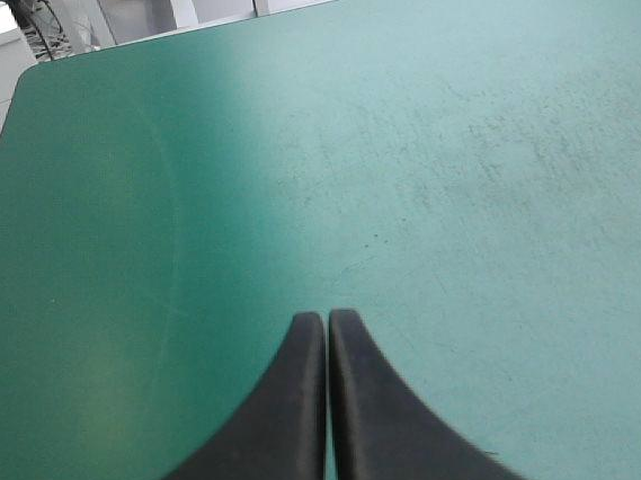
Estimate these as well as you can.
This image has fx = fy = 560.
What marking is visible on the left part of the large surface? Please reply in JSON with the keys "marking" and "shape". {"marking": "faint line", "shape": "curved"}
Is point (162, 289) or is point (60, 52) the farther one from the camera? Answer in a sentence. It would be point (60, 52).
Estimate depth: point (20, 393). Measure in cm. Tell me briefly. Looks like 41.3 cm.
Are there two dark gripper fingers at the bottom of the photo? Yes, there are two.
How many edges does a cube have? A cube has twelve edges.
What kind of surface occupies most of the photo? A smooth, flat green surface
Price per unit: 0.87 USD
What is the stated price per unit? The stated price is 0.87 USD per unit.
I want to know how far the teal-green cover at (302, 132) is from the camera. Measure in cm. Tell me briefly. Estimated at 56.4 cm.
